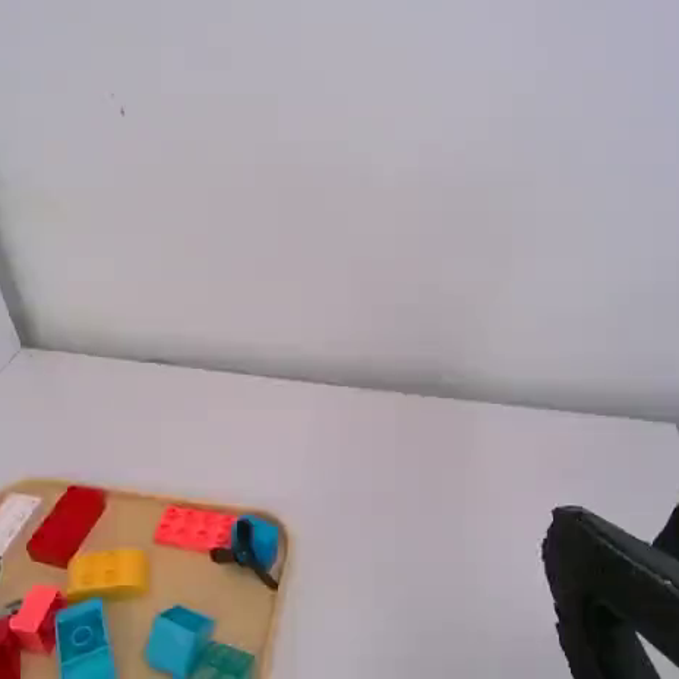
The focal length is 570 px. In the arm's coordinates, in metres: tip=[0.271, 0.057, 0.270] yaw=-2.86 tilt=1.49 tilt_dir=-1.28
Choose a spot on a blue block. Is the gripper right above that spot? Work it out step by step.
Blue block: at (177, 641)
Going straight down, the gripper lands: below the image
Offset right in the image ~ -0.076 m
Offset up in the image ~ 0.148 m
Image right, in the arm's axes = (cos(yaw), sin(yaw)) = (cos(-2.86), sin(-2.86)) = (-0.961, -0.278)
Image up, in the arm's axes = (-sin(yaw), cos(yaw)) = (0.278, -0.961)
Move = offset right * image right + offset up * image up = -0.076 * (-0.961, -0.278) + 0.148 * (0.278, -0.961) = (0.114, -0.121) m
New position = tip + move = (0.271, 0.057) + (0.114, -0.121) = (0.385, -0.064) m
Distance to move = sqrt(0.114**2 + (-0.121)**2) = 0.166 m
Lined up (within 0.02 m)? 0.166 >= 0.02, so no
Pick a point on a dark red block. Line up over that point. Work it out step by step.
Dark red block: at (68, 526)
Going straight down, the gripper lands: below the image
Offset right in the image ~ -0.181 m
Offset up in the image ~ 0.250 m
Image right, in the arm's axes = (cos(yaw), sin(yaw)) = (cos(-2.86), sin(-2.86)) = (-0.961, -0.278)
Image up, in the arm's axes = (-sin(yaw), cos(yaw)) = (0.278, -0.961)
Move = offset right * image right + offset up * image up = -0.181 * (-0.961, -0.278) + 0.250 * (0.278, -0.961) = (0.243, -0.190) m
New position = tip + move = (0.271, 0.057) + (0.243, -0.190) = (0.514, -0.133) m
Distance to move = sqrt(0.243**2 + (-0.190)**2) = 0.308 m
Lined up to begin with (within 0.02 m)? 0.308 >= 0.02, so no
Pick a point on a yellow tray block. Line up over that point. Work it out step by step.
Yellow tray block: at (109, 572)
Going straight down, the gripper lands: below the image
Offset right in the image ~ -0.136 m
Offset up in the image ~ 0.206 m
Image right, in the arm's axes = (cos(yaw), sin(yaw)) = (cos(-2.86), sin(-2.86)) = (-0.961, -0.278)
Image up, in the arm's axes = (-sin(yaw), cos(yaw)) = (0.278, -0.961)
Move = offset right * image right + offset up * image up = -0.136 * (-0.961, -0.278) + 0.206 * (0.278, -0.961) = (0.188, -0.160) m
New position = tip + move = (0.271, 0.057) + (0.188, -0.160) = (0.459, -0.103) m
Distance to move = sqrt(0.188**2 + (-0.160)**2) = 0.247 m
Lined up to begin with (within 0.02 m)? 0.247 >= 0.02, so no
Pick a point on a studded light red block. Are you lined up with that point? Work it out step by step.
Studded light red block: at (195, 529)
Going straight down, the gripper lands: below the image
Offset right in the image ~ -0.078 m
Offset up in the image ~ 0.249 m
Image right, in the arm's axes = (cos(yaw), sin(yaw)) = (cos(-2.86), sin(-2.86)) = (-0.961, -0.278)
Image up, in the arm's axes = (-sin(yaw), cos(yaw)) = (0.278, -0.961)
Move = offset right * image right + offset up * image up = -0.078 * (-0.961, -0.278) + 0.249 * (0.278, -0.961) = (0.144, -0.218) m
New position = tip + move = (0.271, 0.057) + (0.144, -0.218) = (0.415, -0.161) m
Distance to move = sqrt(0.144**2 + (-0.218)**2) = 0.261 m
Lined up (within 0.02 m)? 0.261 >= 0.02, so no
